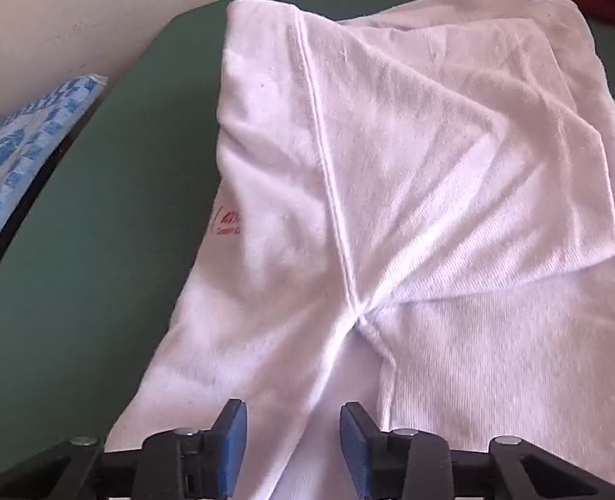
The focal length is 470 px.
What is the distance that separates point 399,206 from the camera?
0.20m

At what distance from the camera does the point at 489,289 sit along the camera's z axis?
0.557ft

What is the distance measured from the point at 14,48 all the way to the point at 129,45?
23.0 cm

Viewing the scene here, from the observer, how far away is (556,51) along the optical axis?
24.1 centimetres

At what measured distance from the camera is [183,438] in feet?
0.31

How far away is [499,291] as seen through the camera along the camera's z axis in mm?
169

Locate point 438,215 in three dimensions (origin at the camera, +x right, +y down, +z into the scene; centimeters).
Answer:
(5.4, -1.5, 18.9)

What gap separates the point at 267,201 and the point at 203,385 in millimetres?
96

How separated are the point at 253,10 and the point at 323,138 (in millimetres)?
106

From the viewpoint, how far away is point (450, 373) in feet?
0.47

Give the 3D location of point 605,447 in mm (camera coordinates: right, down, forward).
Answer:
(98, 61, 120)

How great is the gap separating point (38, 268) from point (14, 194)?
23.4cm

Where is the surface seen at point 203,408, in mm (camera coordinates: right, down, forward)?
(-38, 58, 162)

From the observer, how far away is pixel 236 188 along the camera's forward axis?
0.768ft

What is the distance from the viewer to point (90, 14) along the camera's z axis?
0.55m

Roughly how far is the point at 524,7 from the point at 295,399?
299mm

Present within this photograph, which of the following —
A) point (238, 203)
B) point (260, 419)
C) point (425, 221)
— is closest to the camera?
point (260, 419)

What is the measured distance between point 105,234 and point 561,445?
0.28m

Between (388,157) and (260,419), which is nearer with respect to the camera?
(260,419)

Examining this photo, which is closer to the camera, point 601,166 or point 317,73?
point 601,166

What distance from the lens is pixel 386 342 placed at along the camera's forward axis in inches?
6.22

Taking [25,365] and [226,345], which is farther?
[25,365]

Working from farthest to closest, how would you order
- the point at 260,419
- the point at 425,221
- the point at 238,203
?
the point at 238,203, the point at 425,221, the point at 260,419
